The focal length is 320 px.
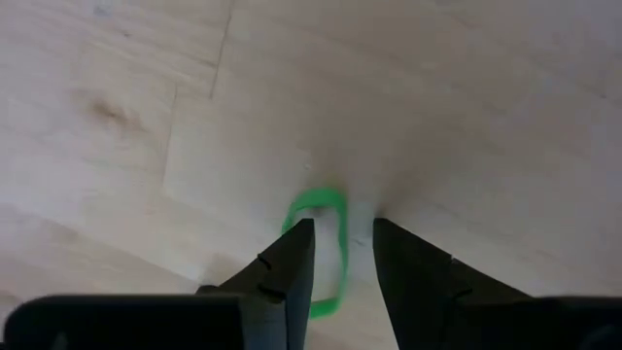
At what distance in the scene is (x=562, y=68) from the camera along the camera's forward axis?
0.236ft

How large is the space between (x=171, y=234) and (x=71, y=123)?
0.057 meters

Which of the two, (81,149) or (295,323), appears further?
(81,149)

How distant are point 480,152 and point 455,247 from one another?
0.124ft

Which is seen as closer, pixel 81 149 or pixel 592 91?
pixel 592 91

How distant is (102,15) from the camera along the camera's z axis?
0.087 metres

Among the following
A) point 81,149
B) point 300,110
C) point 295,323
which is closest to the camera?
point 295,323

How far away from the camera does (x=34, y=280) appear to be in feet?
0.623

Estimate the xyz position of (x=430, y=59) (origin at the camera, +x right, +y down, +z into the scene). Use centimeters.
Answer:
(2.9, -2.9, 7.6)

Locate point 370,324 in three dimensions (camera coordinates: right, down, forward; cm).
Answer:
(2.7, 6.8, 14.5)

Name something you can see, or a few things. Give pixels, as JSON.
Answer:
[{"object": "green rubber band", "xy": [328, 255]}]

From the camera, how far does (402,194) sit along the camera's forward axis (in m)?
0.101

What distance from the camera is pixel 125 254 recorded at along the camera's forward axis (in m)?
0.154

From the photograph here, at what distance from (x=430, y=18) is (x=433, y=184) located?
4.7cm

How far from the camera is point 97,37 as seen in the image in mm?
91

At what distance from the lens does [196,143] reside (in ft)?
0.347

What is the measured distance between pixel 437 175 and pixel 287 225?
0.056m

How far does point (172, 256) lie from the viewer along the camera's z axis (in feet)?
0.479
